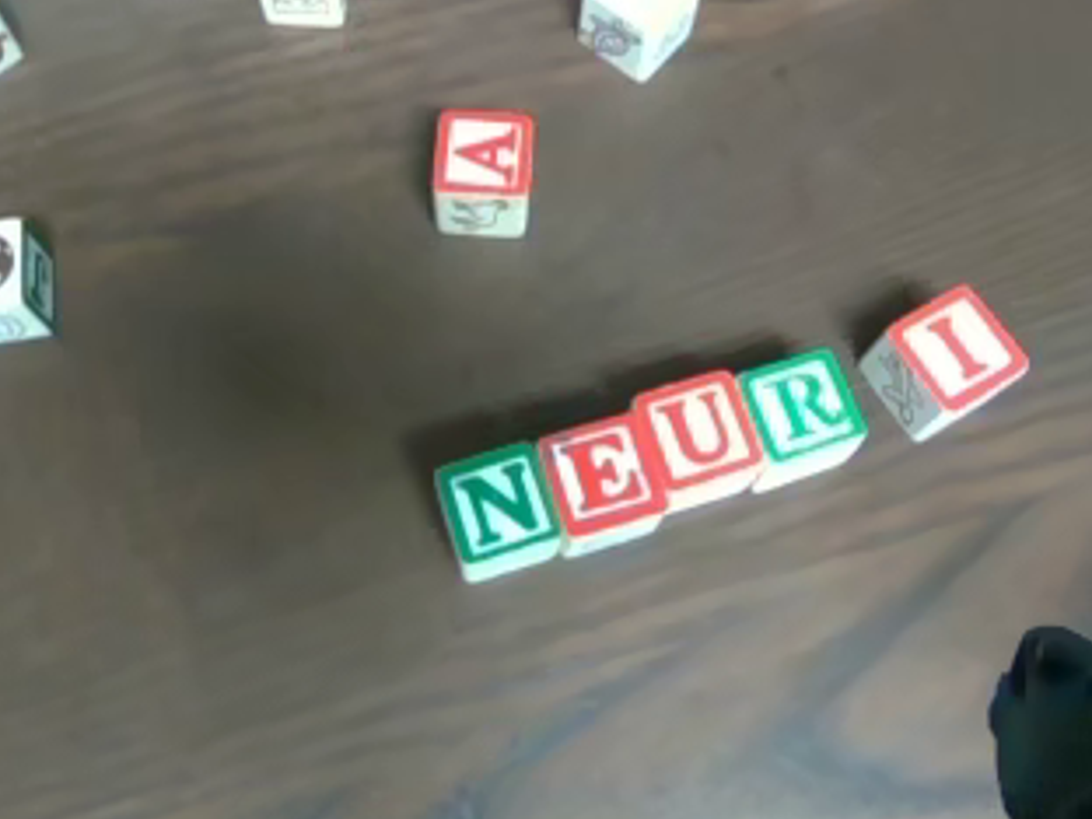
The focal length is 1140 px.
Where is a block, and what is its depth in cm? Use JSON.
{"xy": [943, 358], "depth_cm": 32.4}
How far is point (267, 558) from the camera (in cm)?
34.1
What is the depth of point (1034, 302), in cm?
36.3
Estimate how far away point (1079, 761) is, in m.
0.08
